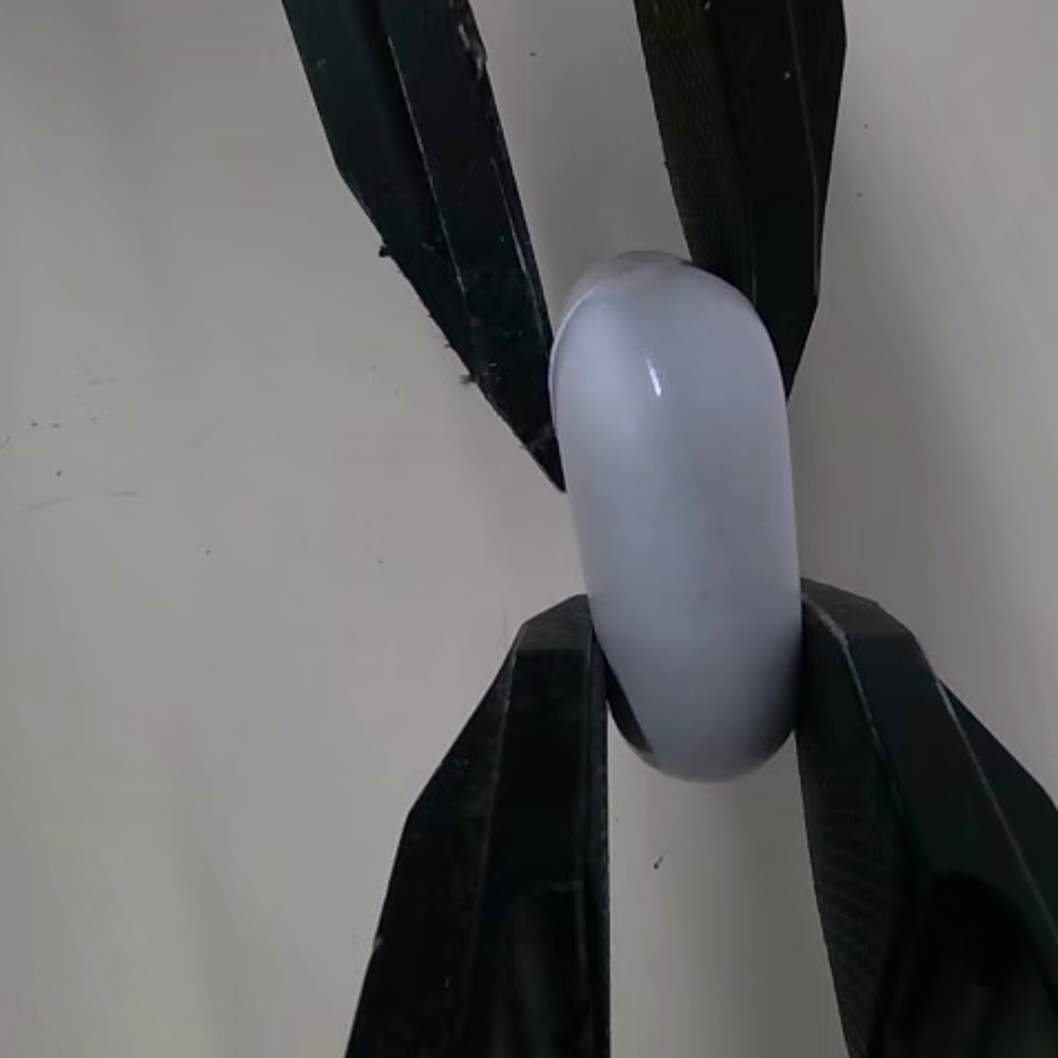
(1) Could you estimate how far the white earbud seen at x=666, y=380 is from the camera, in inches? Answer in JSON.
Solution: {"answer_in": 2.9}
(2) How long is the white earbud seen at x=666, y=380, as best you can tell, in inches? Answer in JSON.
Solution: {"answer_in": 2.0}
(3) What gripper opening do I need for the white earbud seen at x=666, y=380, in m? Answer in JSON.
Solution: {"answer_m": 0.020}
